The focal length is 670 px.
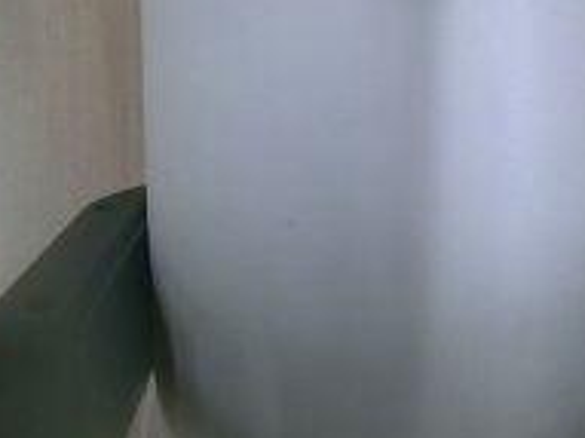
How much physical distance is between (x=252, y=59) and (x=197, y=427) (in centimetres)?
3.8

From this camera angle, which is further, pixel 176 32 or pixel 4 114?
pixel 4 114

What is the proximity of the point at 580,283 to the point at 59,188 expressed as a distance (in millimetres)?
126

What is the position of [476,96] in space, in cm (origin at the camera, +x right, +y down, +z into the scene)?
(1.5, -1.0, 5.4)

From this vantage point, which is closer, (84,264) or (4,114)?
(84,264)

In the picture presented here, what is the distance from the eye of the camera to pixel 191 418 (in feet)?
0.230

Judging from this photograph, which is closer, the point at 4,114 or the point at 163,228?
the point at 163,228

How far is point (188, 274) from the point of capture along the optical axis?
6.7 centimetres

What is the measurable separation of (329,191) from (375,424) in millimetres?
21

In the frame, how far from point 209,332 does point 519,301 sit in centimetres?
2.9

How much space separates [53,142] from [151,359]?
0.092m

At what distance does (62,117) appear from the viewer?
0.504 ft

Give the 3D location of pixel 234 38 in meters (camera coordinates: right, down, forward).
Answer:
(-0.005, -0.016, 0.058)

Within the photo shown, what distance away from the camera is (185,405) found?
7.1 centimetres

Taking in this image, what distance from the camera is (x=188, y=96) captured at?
0.063 m

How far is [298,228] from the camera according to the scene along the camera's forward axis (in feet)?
0.192

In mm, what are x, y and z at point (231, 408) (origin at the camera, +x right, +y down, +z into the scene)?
(-6, 18, 65)

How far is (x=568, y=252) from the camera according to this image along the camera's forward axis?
0.195ft

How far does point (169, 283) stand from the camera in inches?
2.76

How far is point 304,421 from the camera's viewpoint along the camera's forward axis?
61mm
